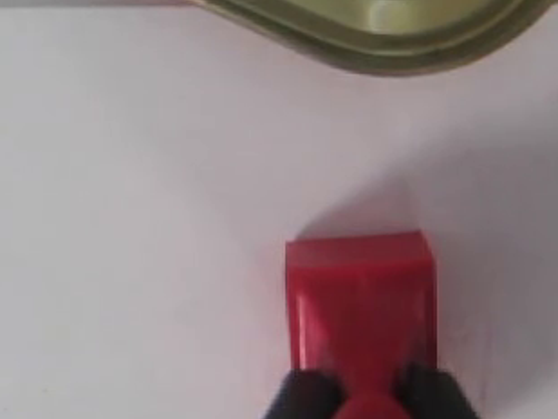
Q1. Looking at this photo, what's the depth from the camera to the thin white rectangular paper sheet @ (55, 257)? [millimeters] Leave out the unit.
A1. 133

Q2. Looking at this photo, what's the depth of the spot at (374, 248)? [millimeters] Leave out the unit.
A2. 123

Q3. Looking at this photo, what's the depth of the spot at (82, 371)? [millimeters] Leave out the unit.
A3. 138

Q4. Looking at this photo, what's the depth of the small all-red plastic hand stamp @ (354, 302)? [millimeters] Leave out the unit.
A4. 112

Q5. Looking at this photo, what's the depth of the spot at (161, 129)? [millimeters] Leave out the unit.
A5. 127

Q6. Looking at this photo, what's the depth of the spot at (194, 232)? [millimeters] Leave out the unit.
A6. 131

